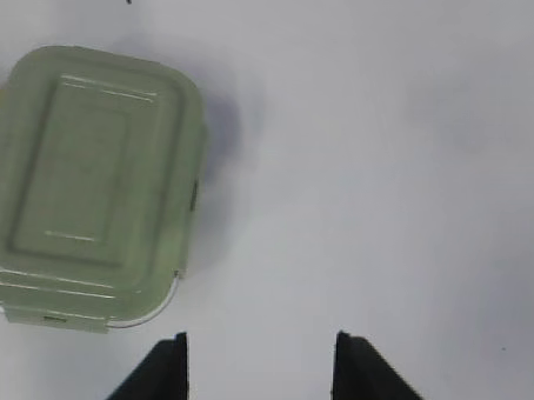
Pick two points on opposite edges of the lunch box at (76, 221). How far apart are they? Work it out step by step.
True size ≈ 14.5 cm
Edges: (55, 326), (110, 53)
Apparent size = sqrt((110 - 55)^2 + (326 - 53)^2) = 278 px
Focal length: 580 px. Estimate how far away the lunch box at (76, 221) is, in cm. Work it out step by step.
Depth = focal length * true size / apparent size = 580 * 14.5 / 278 = 30.3 cm
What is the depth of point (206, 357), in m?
0.324
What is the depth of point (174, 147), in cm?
29.2
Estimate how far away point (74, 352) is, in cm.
31.3
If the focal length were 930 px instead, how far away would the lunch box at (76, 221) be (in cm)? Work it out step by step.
Depth = focal length * true size / apparent size = 930 * 14.5 / 278 = 48.5 cm
